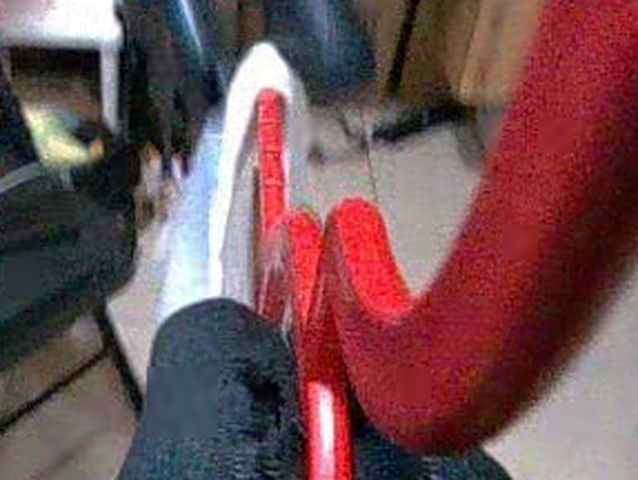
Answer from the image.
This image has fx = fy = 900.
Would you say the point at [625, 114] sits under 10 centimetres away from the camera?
yes
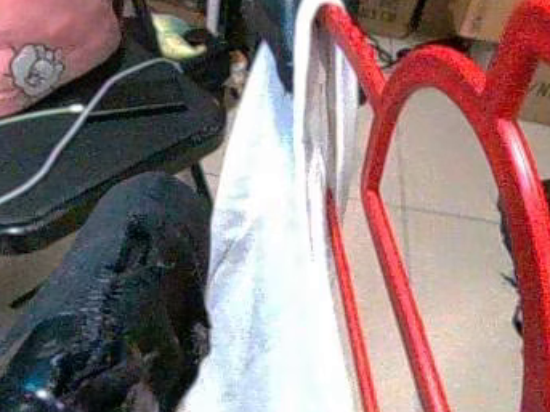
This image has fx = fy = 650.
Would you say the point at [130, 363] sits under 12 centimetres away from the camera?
yes
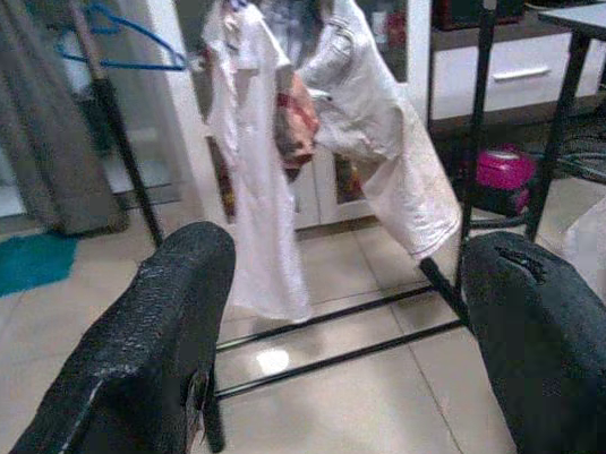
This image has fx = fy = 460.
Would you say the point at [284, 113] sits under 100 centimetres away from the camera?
yes
